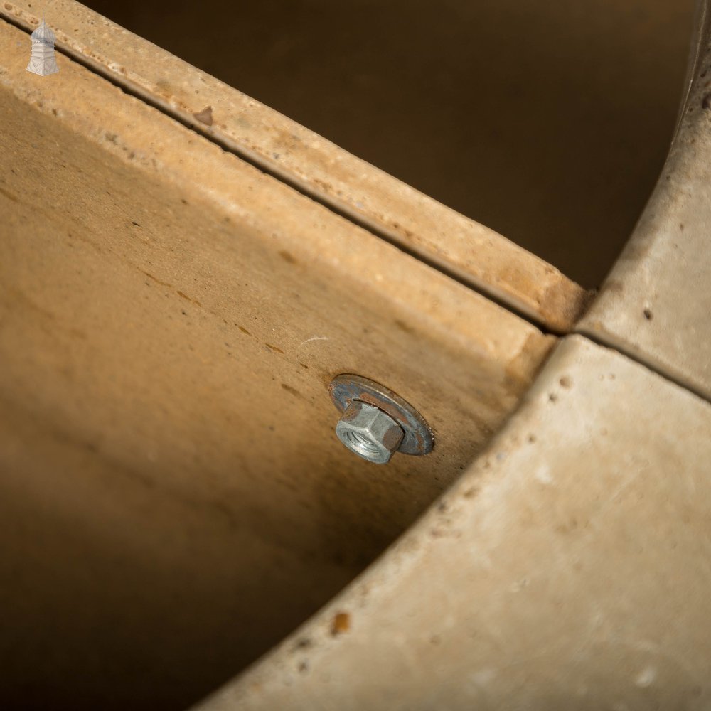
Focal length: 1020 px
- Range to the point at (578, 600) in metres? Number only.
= 0.205
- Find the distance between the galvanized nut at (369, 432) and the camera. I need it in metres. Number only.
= 0.253
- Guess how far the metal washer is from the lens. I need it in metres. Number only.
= 0.256
